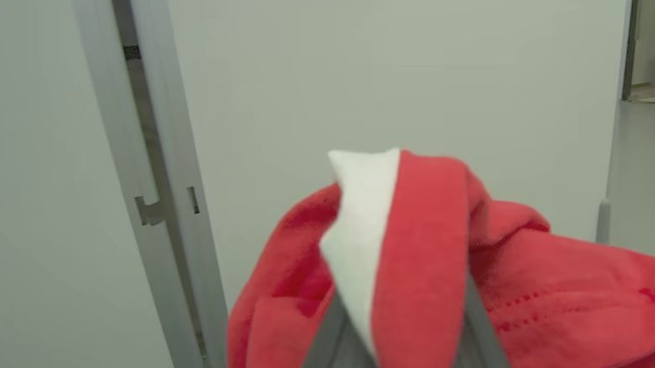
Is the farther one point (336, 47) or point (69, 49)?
point (336, 47)

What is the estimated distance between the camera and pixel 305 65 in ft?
1.81

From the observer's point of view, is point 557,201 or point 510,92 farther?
point 557,201

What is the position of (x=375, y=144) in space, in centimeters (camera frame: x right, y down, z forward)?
(7.4, -6.1, 62.1)

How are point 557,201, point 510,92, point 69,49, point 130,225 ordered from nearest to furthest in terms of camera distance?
point 69,49, point 130,225, point 510,92, point 557,201

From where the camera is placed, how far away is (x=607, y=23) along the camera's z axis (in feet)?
2.60

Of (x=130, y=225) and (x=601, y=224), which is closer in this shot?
(x=130, y=225)

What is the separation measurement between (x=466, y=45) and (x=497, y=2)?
0.10m

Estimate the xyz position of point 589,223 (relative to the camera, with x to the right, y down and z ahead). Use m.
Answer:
(0.663, 0.100, 0.954)

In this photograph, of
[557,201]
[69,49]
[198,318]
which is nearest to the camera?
[69,49]

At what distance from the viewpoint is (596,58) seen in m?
0.81

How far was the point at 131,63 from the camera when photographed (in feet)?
1.58

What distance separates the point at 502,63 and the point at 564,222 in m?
0.45

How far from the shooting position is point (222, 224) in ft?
1.82

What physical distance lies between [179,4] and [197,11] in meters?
0.02

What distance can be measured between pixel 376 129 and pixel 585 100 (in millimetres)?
545

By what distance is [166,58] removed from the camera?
1.596 feet

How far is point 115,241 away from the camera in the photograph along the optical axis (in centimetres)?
50.5

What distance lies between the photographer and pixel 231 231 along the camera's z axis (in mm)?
561

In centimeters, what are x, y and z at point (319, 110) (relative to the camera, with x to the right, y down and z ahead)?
(-0.9, -10.2, 57.4)

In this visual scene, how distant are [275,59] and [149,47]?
0.14 metres

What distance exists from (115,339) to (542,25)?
835mm

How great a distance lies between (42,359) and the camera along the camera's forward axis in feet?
1.63
